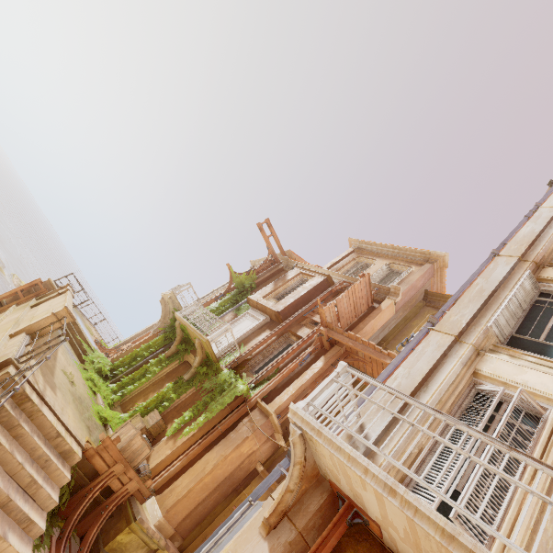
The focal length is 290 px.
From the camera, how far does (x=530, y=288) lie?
7.32m

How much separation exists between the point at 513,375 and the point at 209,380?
1005cm

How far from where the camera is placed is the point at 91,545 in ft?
22.3

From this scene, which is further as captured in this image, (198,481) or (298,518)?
(198,481)

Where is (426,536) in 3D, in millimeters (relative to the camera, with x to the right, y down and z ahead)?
(1417, 2466, 2767)

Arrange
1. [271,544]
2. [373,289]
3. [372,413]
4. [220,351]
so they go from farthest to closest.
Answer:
[373,289] > [220,351] > [372,413] > [271,544]

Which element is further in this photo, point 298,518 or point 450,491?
point 298,518

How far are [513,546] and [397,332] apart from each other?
42.4 ft

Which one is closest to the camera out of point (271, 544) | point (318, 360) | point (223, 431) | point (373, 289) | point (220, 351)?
point (271, 544)

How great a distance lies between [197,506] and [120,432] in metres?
3.38

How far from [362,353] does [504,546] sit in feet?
26.5

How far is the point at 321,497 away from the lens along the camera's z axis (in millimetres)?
4199

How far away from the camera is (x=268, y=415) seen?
33.0 ft

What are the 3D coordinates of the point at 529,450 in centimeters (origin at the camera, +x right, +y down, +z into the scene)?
(382, 264, 444)

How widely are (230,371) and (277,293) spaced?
6247 mm

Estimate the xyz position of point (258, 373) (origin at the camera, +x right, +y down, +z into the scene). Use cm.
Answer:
(-80, 436, 1305)

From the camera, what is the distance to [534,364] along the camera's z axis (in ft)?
18.4

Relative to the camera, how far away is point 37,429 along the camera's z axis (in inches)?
251

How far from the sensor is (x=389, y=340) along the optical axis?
1441cm

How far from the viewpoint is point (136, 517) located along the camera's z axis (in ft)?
24.2

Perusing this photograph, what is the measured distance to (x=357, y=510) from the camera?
3.84 metres

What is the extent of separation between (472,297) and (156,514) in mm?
10309

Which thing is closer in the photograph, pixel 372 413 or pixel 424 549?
pixel 424 549
